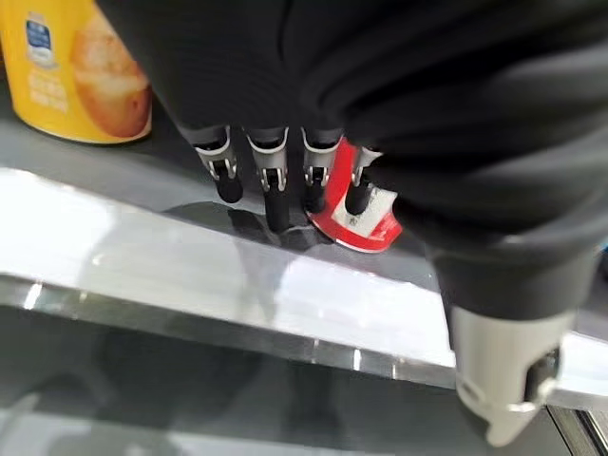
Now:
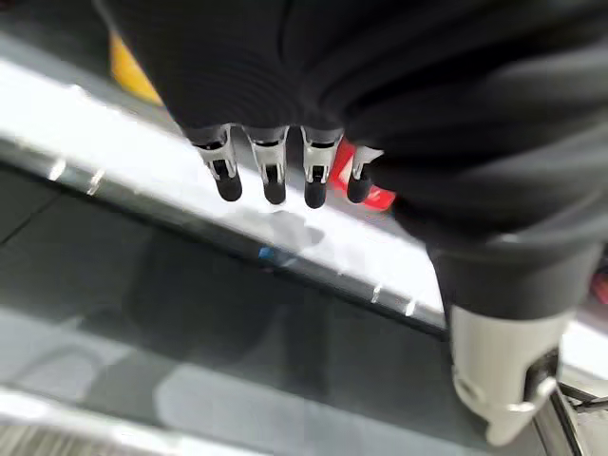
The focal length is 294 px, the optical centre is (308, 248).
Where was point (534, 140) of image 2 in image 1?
on the gripper
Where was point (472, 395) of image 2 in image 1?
on the gripper
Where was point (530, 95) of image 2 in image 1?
on the gripper
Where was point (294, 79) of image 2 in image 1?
on the gripper
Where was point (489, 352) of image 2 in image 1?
on the gripper
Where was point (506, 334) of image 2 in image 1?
on the gripper
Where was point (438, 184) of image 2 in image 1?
on the gripper
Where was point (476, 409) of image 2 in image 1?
on the gripper
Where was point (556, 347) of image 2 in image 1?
on the gripper
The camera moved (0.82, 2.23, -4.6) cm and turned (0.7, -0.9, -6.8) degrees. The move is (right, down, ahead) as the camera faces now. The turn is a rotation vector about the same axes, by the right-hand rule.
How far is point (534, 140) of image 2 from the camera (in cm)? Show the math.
Match in image 1: it moves with the camera, so can't triangulate
Depth ≈ 3.9 cm
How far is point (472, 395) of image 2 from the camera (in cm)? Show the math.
Match in image 1: it moves with the camera, so can't triangulate
Depth ≈ 8.0 cm
